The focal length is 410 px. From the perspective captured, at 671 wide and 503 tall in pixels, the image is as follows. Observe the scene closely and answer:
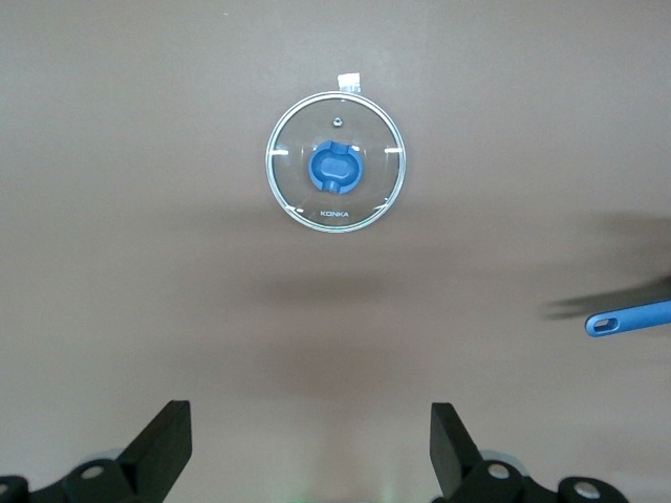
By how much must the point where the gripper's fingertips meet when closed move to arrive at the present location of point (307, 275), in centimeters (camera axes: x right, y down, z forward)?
(-3.1, -3.7, 38.1)

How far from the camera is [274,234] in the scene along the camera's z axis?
529 millimetres

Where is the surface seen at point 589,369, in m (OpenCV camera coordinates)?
(0.370, 0.167, 0.595)

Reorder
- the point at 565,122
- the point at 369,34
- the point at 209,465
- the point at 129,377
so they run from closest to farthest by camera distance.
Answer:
the point at 369,34 → the point at 565,122 → the point at 129,377 → the point at 209,465

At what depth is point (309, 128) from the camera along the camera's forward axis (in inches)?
19.42

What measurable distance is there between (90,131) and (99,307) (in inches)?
9.16

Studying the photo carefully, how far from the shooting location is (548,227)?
53.3 centimetres

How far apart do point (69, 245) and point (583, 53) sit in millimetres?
681

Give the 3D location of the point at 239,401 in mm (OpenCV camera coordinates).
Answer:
(-147, 216, 599)

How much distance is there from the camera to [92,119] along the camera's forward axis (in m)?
0.485

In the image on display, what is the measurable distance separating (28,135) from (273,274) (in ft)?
1.113

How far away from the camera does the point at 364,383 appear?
594mm

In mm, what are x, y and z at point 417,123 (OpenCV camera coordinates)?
(96, -162, 494)

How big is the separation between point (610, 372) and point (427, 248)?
34.4cm

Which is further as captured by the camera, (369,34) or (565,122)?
(565,122)

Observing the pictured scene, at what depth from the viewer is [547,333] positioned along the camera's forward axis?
0.577 meters

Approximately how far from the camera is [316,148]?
0.500 metres

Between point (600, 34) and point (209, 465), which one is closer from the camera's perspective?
point (600, 34)

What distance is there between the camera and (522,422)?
618 millimetres

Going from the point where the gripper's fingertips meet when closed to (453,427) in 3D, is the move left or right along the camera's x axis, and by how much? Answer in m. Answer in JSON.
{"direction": "right", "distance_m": 0.047}

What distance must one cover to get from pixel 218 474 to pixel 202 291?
12.15 inches

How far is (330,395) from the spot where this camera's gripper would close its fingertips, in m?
0.458

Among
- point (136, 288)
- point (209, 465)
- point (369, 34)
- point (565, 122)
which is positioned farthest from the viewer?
point (209, 465)

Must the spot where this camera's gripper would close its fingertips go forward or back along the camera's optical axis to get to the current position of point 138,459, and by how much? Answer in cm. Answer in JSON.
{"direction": "back", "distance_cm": 5.1}

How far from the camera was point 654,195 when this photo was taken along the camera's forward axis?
0.524 metres

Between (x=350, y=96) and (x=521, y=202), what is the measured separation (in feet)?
0.841

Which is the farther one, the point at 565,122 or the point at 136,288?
the point at 136,288
